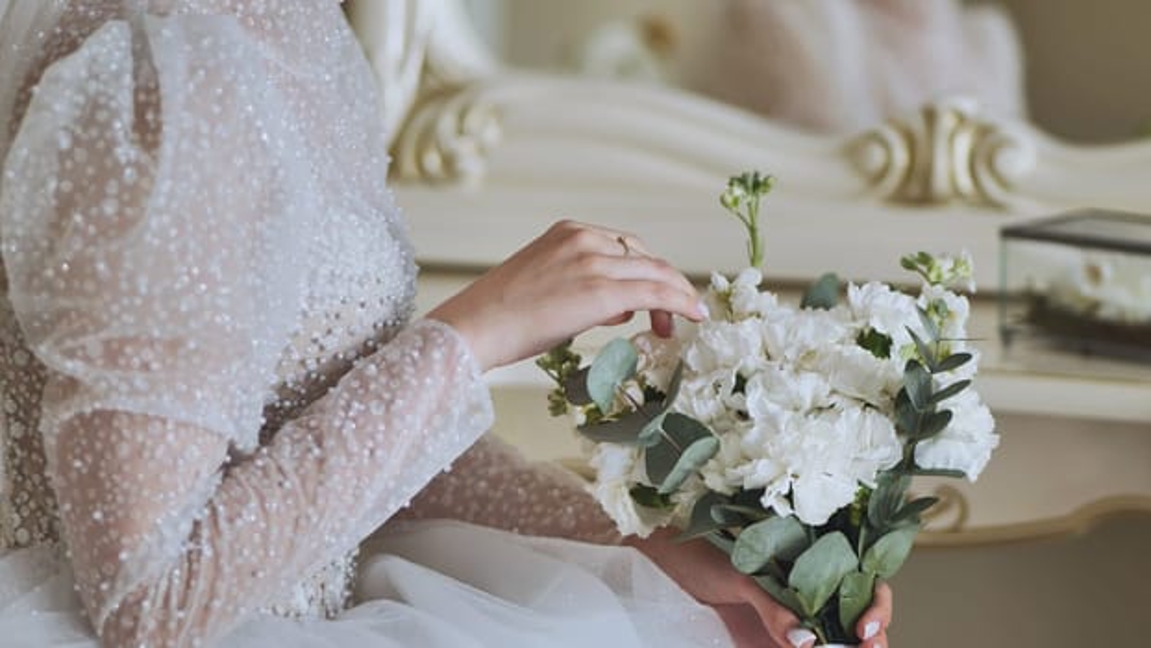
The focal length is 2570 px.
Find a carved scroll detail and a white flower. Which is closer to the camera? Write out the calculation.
Carved scroll detail: pixel (944, 158), depth: about 221.0 cm
White flower: pixel (620, 489), depth: about 145.2 cm
Compare the depths: 145.2 < 221.0
Closer to the camera: white flower
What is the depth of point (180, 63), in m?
1.36
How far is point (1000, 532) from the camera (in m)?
2.13
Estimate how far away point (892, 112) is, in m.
2.24
